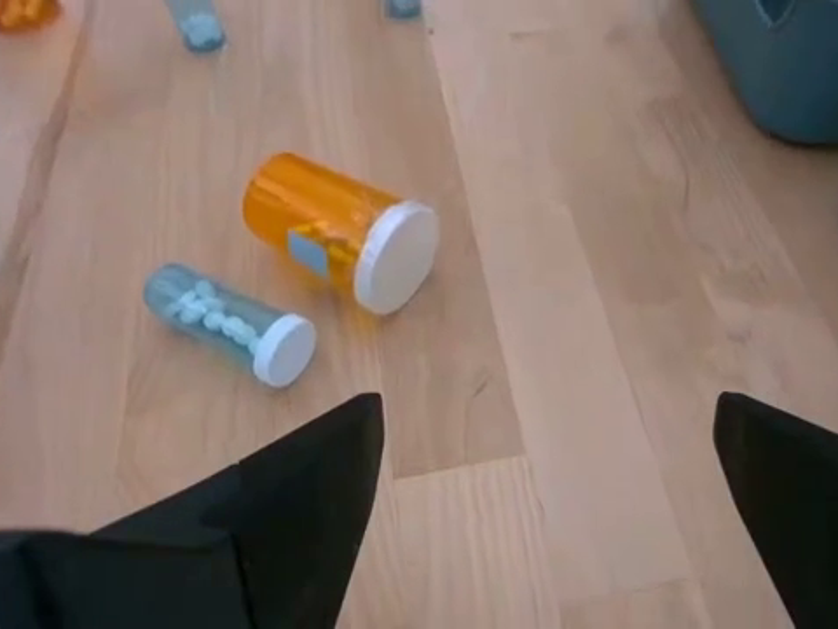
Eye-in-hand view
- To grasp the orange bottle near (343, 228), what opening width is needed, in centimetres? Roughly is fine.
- Approximately 4 centimetres.
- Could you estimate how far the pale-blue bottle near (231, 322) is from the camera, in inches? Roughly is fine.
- About 8 inches.
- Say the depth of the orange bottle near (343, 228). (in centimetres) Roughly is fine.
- Estimated at 20 centimetres.
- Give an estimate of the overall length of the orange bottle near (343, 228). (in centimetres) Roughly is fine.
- Best guess, 8 centimetres.
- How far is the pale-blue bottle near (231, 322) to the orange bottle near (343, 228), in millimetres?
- About 53 millimetres.
